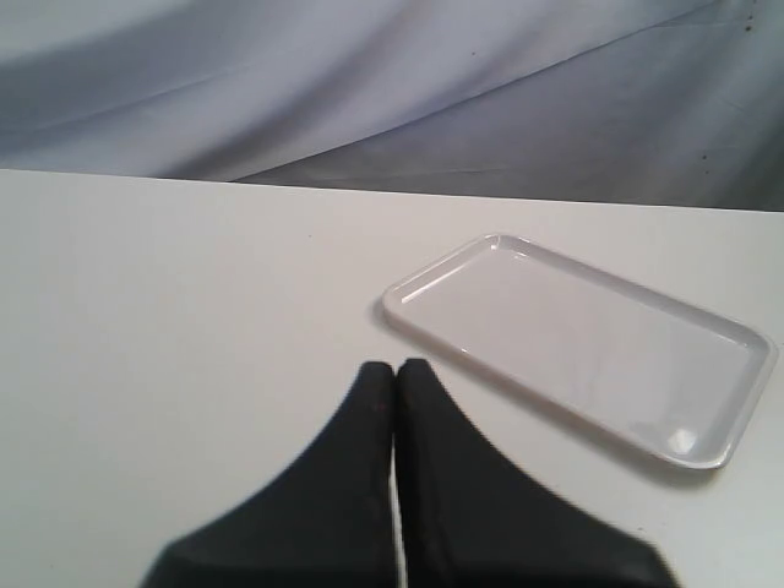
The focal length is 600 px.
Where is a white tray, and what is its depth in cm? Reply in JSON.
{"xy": [668, 374], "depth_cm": 43.8}
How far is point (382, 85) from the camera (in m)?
1.118
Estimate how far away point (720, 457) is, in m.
0.362
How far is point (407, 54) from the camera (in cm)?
109.4
